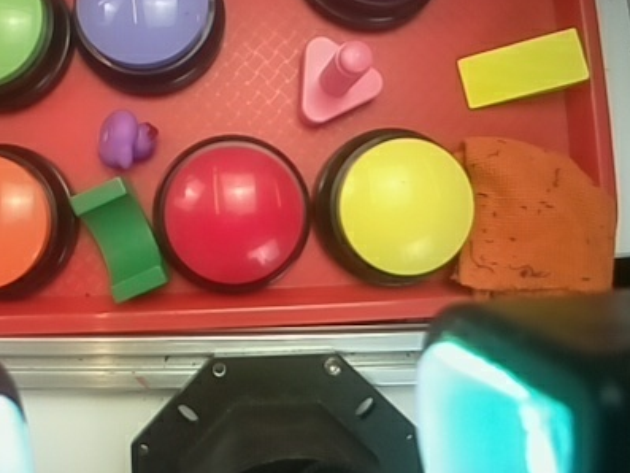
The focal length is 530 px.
[request] Calculate the distance from pixel [280, 291] to pixel [149, 318]. Report lengths in inches. A rough figure will do. Just the number.
[reply] 3
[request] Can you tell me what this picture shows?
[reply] Seen from above, a red tray holds several colourful round push buttons, a few small toys and blocks, and an orange cloth, with dark gripper parts along the bottom edge.
[request] Is it more than 30 in from the camera to pixel [234, 319]?
[reply] No.
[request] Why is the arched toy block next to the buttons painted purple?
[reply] The arched block is actually green, not purple.
[request] Could you tell me how far apart pixel [234, 319] and the pink toy bolt at [340, 76] really are, in inches? A rough figure will do. Just the number.
[reply] 6
[request] Measure how far pixel [238, 299] and pixel [416, 91] are from each other. Report lengths in inches. A rough figure will do. Just the number.
[reply] 6
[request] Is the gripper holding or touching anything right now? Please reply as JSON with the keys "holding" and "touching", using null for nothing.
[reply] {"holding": null, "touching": null}
